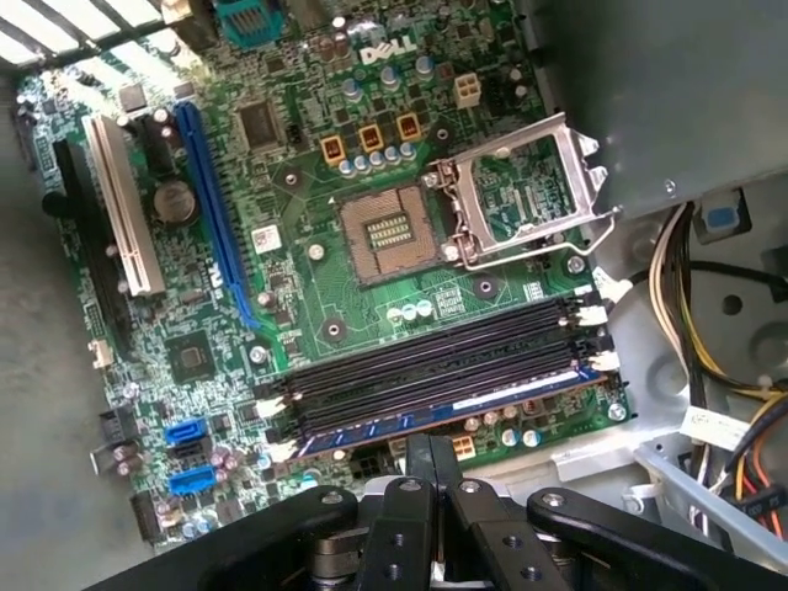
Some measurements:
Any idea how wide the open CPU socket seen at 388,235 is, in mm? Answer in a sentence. I'd put it at 40 mm.
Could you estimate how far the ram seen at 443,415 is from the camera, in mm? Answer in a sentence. Its depth is about 199 mm.
